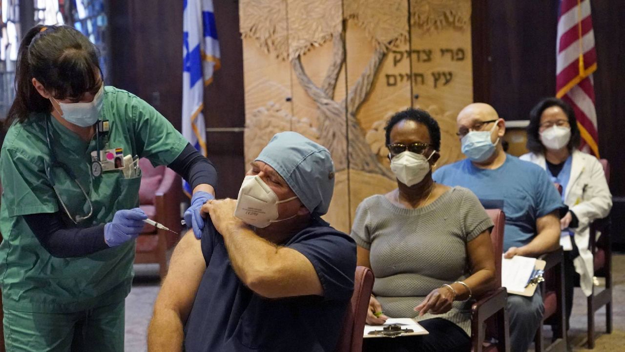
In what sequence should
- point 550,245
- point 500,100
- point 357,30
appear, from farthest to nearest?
point 500,100
point 357,30
point 550,245

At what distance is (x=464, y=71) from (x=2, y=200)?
3640 millimetres

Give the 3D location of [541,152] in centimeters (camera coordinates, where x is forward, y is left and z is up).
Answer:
(416, -127, 13)

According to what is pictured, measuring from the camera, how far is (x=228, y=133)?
738 cm

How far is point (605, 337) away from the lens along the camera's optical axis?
405 cm

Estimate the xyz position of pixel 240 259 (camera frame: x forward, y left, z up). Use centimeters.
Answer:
(169, 16, -19)

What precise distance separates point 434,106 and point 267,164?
344 centimetres

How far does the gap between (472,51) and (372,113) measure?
3.03 ft

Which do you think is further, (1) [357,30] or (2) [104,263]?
(1) [357,30]

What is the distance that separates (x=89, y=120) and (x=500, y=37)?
4927mm

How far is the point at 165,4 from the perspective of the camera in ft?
24.8

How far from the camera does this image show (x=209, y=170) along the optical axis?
2285 mm

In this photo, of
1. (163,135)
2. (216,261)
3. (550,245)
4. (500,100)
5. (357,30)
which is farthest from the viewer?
(500,100)

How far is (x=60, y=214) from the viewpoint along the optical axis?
2070 mm

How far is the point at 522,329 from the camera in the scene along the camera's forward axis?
2912mm

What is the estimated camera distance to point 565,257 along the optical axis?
3.79m

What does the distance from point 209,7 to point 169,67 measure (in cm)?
134

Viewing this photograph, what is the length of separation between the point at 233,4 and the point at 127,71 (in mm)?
1364

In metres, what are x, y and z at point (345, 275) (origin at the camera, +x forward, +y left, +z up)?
(1.75, -0.08, -0.23)

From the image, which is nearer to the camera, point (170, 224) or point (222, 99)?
point (170, 224)

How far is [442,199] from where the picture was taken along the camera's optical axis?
8.95 ft

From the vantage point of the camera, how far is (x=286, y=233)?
1.88 metres

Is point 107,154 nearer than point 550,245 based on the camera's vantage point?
Yes
